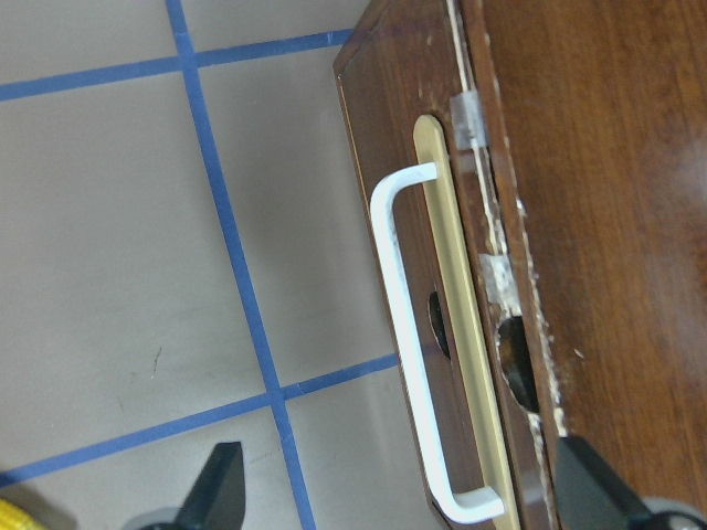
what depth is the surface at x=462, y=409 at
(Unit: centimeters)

approximately 26.6 centimeters

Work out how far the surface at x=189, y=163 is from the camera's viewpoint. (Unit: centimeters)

approximately 35.0 centimeters

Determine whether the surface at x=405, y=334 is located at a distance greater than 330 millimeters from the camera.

no

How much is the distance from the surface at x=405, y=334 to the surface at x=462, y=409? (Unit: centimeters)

approximately 6.8 centimeters

